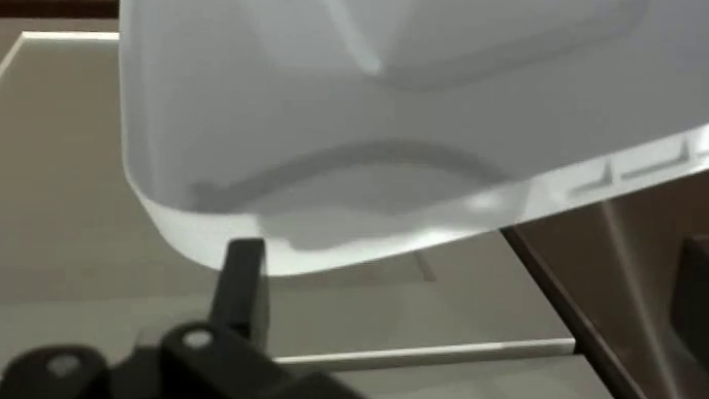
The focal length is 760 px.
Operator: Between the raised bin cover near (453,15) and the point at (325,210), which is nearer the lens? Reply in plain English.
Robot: Between the point at (325,210) and the raised bin cover near (453,15), the lens is nearest to the point at (325,210).
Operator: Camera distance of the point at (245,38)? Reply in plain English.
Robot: The distance from the camera to the point at (245,38) is 29.7 cm.
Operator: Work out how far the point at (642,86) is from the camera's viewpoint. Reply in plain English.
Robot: From the lens, the point at (642,86) is about 22.3 cm away.
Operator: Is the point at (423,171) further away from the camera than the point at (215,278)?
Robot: nope
